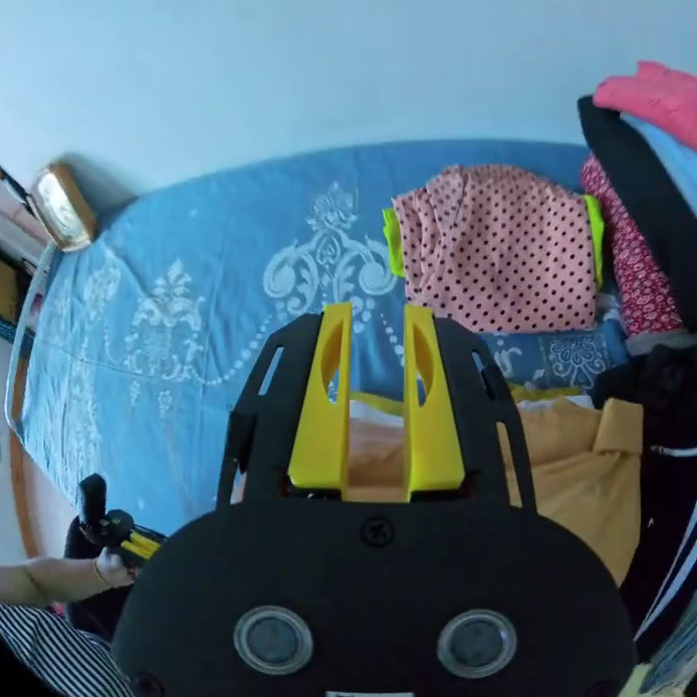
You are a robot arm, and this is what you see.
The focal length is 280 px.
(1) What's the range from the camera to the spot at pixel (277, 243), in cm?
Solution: Somewhere near 48.0cm.
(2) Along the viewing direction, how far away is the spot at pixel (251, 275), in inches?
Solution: Around 18.7in.
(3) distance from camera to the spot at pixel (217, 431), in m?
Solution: Its depth is about 0.420m.
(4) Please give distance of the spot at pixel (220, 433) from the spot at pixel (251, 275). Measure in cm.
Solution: 26.9cm
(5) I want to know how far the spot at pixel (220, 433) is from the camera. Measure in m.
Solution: It's roughly 0.422m from the lens.
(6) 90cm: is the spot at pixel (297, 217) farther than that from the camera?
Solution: No.
